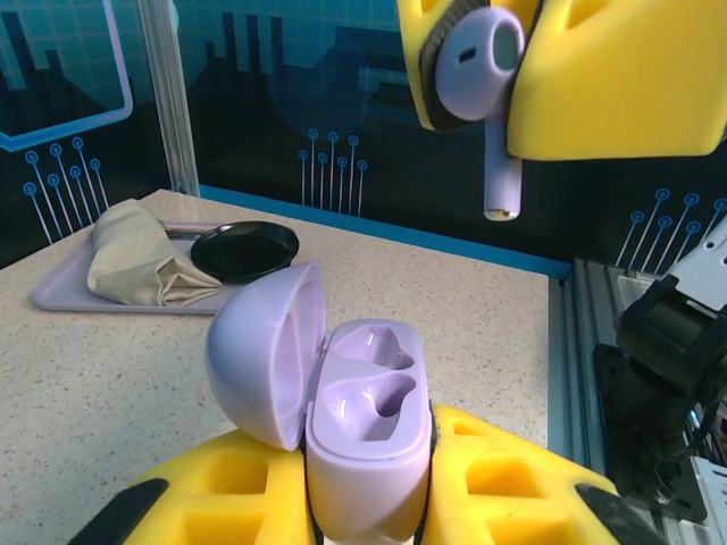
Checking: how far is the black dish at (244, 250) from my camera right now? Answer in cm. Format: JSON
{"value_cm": 63.7}
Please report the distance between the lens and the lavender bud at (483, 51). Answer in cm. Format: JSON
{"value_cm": 6.2}
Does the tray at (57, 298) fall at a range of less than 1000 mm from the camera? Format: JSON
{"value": true}
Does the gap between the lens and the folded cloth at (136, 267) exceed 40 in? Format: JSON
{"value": false}
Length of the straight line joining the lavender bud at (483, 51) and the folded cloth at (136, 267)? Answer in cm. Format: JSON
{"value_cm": 54.7}
